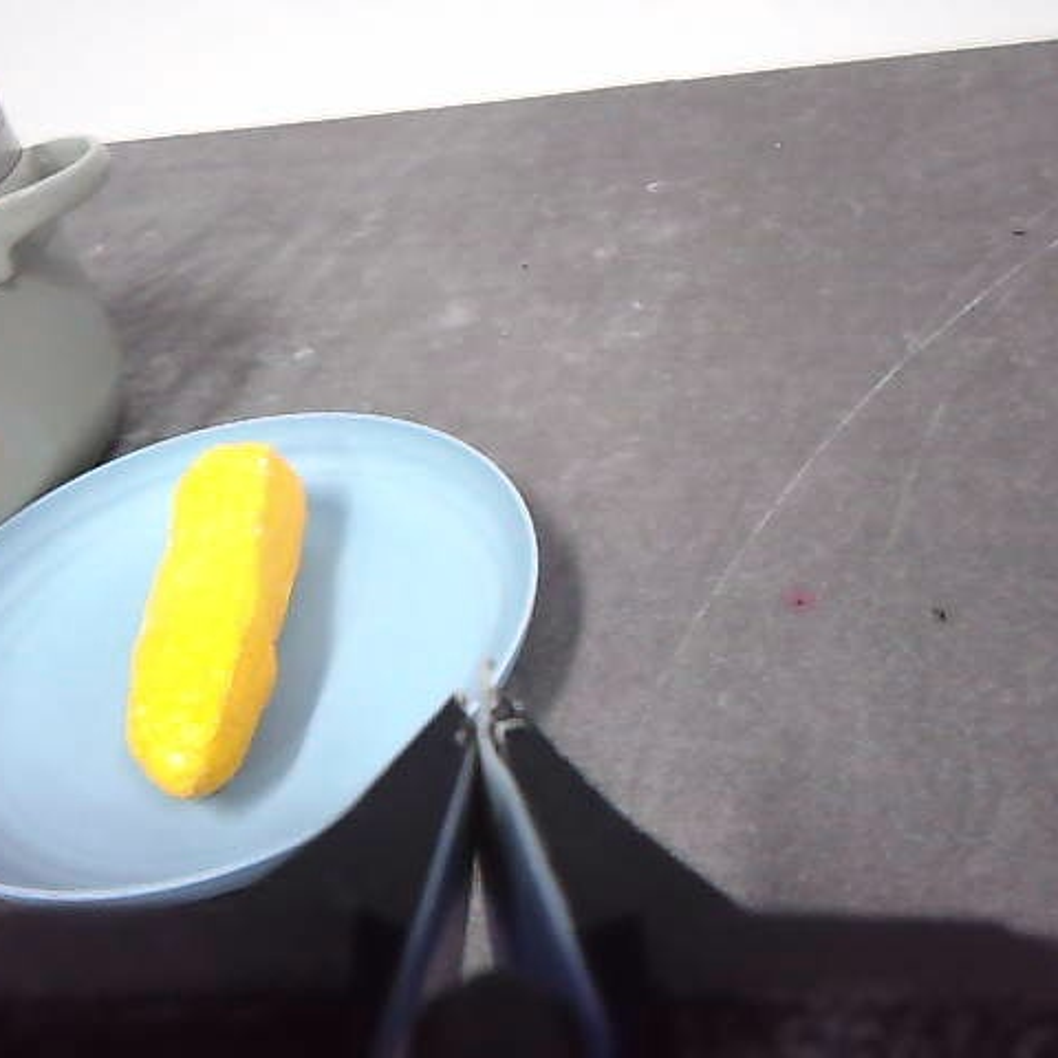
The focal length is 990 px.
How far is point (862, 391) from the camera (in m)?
0.369
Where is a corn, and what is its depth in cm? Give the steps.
Position in the image: (214, 613)
Edge pixels: (146, 604), (281, 634)
Size in the image = sqrt((281 - 146)^2 + (634 - 604)^2) = 138 px
True size ≈ 4.0 cm
Depth = focal length * true size / size in the image = 990 * 4.0 / 138 = 28.7 cm
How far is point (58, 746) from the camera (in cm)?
28.8
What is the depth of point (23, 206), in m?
0.324
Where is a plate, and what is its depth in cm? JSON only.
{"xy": [3, 706], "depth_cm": 30.4}
